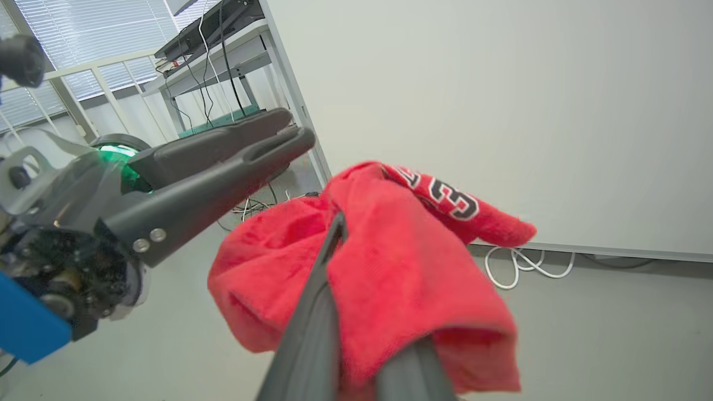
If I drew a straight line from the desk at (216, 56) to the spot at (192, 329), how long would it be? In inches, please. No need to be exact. 40 in.
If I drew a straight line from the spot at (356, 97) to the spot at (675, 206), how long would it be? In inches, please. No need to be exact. 28 in.
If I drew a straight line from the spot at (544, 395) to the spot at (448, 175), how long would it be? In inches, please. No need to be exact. 19 in.
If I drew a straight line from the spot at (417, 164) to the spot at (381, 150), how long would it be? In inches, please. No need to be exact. 4 in.
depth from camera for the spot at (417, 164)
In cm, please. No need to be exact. 76 cm.
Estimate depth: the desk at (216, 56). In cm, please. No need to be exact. 115 cm.
